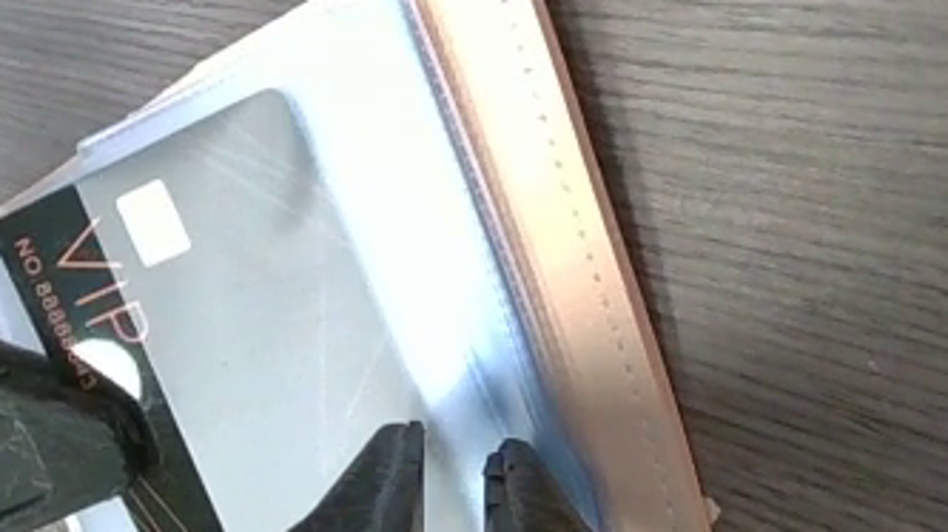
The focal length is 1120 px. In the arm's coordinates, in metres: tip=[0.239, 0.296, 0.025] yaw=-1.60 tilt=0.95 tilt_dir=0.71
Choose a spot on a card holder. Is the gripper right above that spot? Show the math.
Card holder: pixel (553, 186)
Where the gripper would land: (460, 456)
Offset right in the picture ≈ 0.012 m
Offset up in the picture ≈ 0.037 m
Picture right, in the arm's axes = (cos(yaw), sin(yaw)) = (cos(-1.60), sin(-1.60)) = (-0.029, -1.000)
Picture up, in the arm's axes = (-sin(yaw), cos(yaw)) = (1.000, -0.029)
Move = offset right × picture right + offset up × picture up = 0.012 × (-0.029, -1.000) + 0.037 × (1.000, -0.029) = (0.037, -0.013) m
New position = tip + move = (0.239, 0.296) + (0.037, -0.013) = (0.276, 0.283) m
Length of the move = √(0.037² + (-0.013)²) = 0.039 m
Lined up (within 0.02 m)? 0.039 ≥ 0.02, so no
